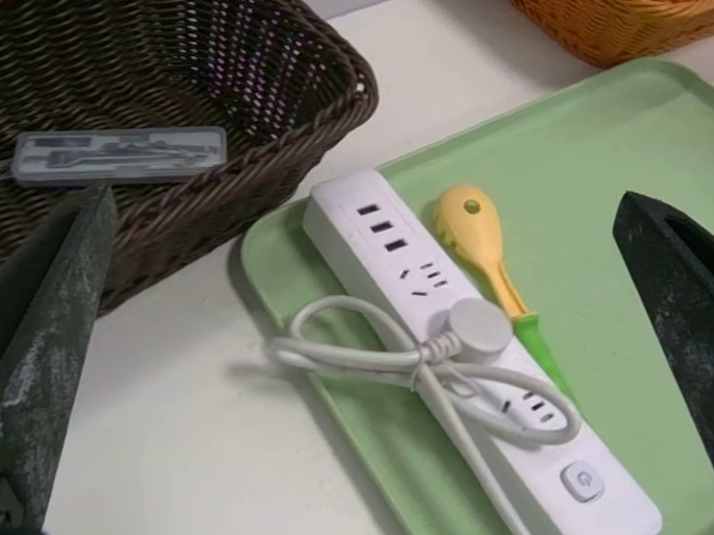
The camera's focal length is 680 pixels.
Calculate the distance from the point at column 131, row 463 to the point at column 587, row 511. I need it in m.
0.208 m or so.
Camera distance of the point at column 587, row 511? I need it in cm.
Around 29.8 cm.
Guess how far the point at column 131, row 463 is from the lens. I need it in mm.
322 mm or so.
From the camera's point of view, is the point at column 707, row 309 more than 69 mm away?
yes
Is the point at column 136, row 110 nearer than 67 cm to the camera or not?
yes
